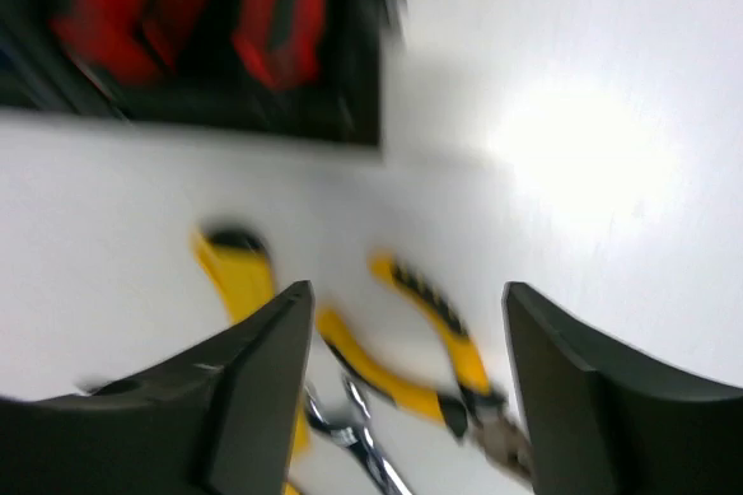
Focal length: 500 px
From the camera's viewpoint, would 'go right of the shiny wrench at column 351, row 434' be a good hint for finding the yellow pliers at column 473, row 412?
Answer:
Yes
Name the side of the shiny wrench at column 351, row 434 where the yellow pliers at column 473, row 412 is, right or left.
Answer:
Right
